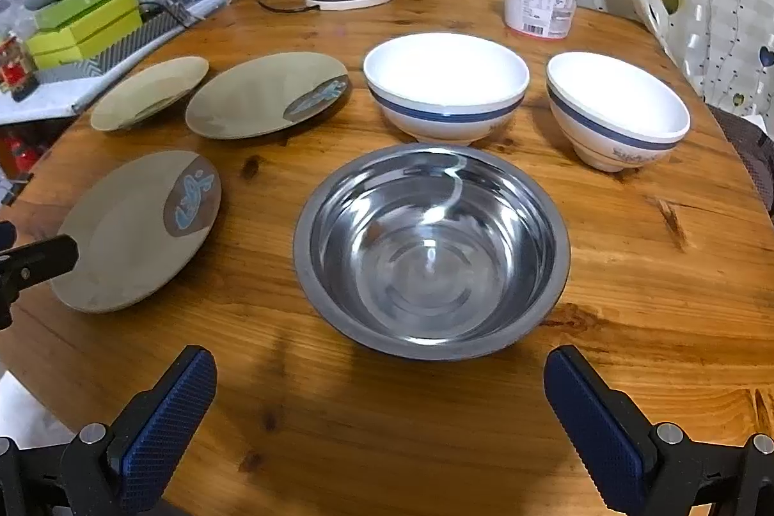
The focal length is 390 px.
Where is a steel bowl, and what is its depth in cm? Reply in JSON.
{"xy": [433, 249], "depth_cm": 21.9}
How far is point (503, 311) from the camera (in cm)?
17.8
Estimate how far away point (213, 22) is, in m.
0.558
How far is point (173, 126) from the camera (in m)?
0.338
